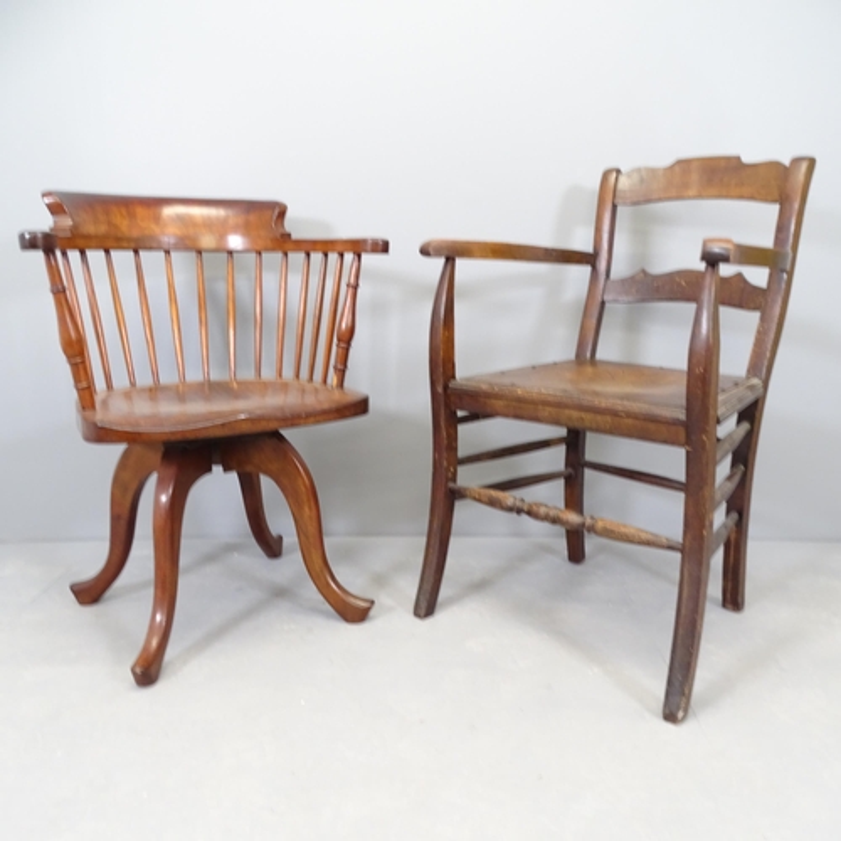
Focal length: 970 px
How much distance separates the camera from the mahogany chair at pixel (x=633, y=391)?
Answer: 1.54 m
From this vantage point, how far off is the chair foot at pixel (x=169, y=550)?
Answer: 1.57 m
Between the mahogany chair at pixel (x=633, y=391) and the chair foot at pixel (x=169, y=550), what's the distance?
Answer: 0.79 m
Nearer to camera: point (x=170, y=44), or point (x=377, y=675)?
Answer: Point (x=377, y=675)
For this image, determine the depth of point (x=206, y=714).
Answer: 1.48 m
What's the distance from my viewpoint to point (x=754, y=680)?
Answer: 1.57 m
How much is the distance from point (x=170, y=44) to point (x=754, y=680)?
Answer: 1.57 m
